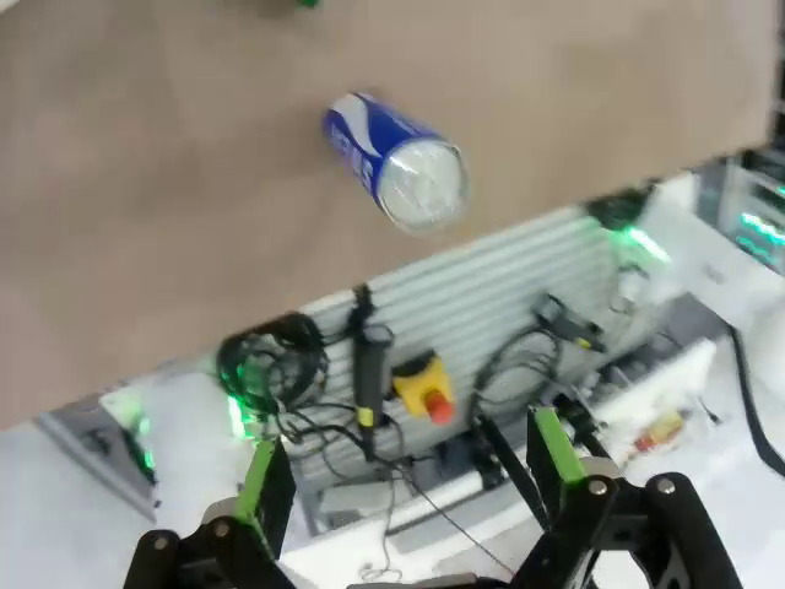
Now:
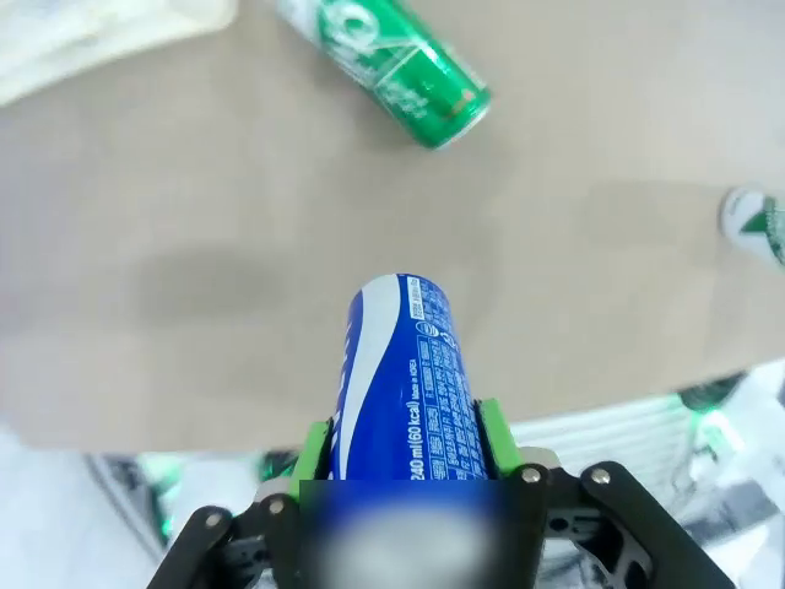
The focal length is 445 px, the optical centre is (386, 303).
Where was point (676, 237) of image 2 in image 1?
[561, 64]
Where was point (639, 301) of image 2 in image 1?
[535, 126]
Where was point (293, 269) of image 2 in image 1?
[203, 148]
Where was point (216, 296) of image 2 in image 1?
[136, 193]
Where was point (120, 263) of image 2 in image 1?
[41, 190]
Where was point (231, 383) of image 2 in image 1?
[167, 274]
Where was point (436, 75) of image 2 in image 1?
out of view
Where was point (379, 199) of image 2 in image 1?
[271, 66]
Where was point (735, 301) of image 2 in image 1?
[632, 121]
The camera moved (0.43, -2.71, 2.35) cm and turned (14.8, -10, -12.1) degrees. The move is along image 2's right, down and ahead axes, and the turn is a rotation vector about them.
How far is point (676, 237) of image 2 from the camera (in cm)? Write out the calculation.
Same point in image 1: (561, 64)
Lens distortion: too large to triangulate
Depth: about 33.5 cm
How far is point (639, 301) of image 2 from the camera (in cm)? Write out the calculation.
Same point in image 1: (535, 126)
Lens distortion: too large to triangulate
Depth: about 35.4 cm
